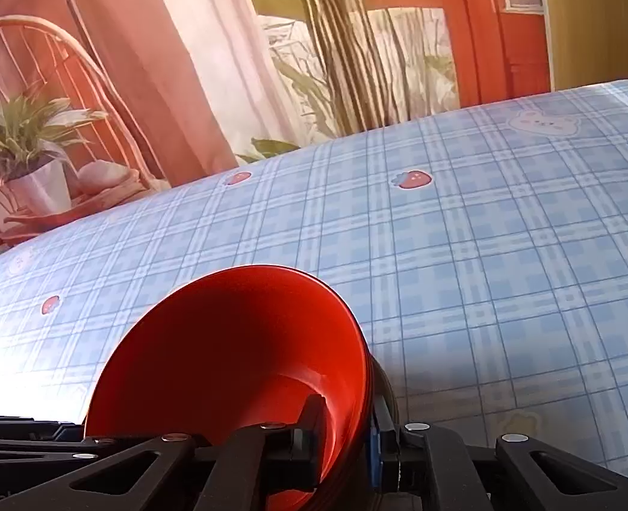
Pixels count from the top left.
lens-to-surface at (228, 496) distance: 6.5 centimetres.
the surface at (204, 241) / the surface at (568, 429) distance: 30.3 centimetres.
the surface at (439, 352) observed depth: 22.1 centimetres.
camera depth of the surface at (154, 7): 43.1 centimetres.
